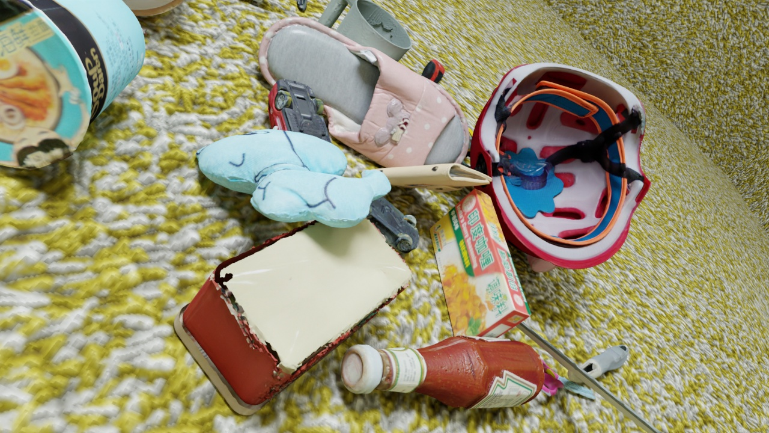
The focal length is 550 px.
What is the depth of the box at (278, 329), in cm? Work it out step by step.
Opposite edges: (201, 368), (376, 227)
Physical size ≈ 16.3 cm
Apparent size = √((376 - 201)² + (368 - 227)²) = 225 px
Depth = focal length · physical size / apparent size = 550 · 16.3 / 225 = 39.8 cm
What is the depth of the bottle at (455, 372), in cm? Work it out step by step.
Opposite edges: (342, 363), (544, 377)
Physical size ≈ 16.9 cm
Apparent size = √((544 - 342)² + (377 - 363)²) = 202 px
Depth = focal length · physical size / apparent size = 550 · 16.9 / 202 = 46.0 cm
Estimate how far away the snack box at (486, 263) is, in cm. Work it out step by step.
Opposite edges: (453, 207), (496, 337)
Physical size ≈ 14.1 cm
Apparent size = √((496 - 453)² + (337 - 207)²) = 137 px
Depth = focal length · physical size / apparent size = 550 · 14.1 / 137 = 56.6 cm
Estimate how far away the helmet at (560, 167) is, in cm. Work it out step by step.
Opposite edges: (544, 62), (544, 271)
Physical size ≈ 25.6 cm
Apparent size = 271 - 62 = 209 px
Depth = focal length · physical size / apparent size = 550 · 25.6 / 209 = 67.4 cm
